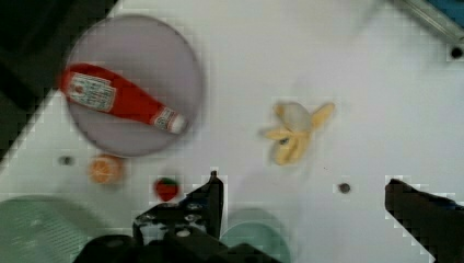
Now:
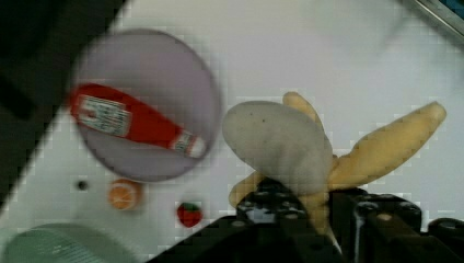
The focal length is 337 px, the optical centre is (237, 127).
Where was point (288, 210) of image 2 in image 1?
on the gripper
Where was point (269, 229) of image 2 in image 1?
on the gripper
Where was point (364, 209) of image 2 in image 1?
on the gripper
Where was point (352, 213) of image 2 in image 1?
on the gripper
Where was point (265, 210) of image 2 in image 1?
on the gripper
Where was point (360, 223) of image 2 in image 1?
on the gripper
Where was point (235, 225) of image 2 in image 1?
on the gripper
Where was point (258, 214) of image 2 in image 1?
on the gripper
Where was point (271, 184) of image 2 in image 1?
on the gripper
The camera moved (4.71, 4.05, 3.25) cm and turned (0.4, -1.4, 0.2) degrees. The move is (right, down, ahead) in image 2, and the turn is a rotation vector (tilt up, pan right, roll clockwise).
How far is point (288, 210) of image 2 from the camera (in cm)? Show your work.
Match in image 1: it moves with the camera, so can't triangulate
Estimated depth ≈ 12.0 cm
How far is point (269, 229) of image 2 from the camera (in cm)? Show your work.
Match in image 1: it moves with the camera, so can't triangulate
Estimated depth ≈ 10.6 cm
